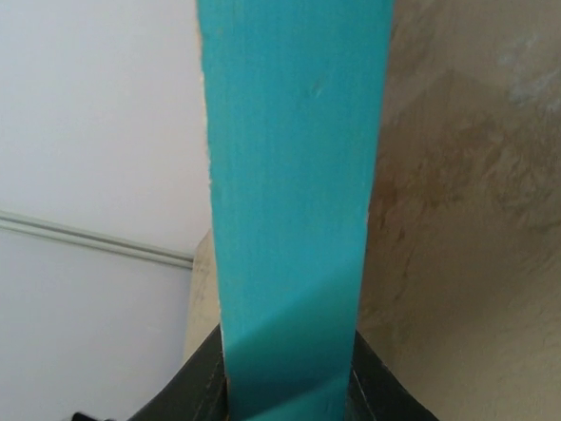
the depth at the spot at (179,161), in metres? Depth: 0.653 m.
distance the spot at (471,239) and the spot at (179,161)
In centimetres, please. My estimate is 51.8 cm.
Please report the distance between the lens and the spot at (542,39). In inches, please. Maybe 9.4 in.
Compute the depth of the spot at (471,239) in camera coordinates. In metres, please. Roughly 0.249 m.
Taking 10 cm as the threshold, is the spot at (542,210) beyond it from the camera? yep
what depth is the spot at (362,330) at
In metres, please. It's about 0.315 m away.
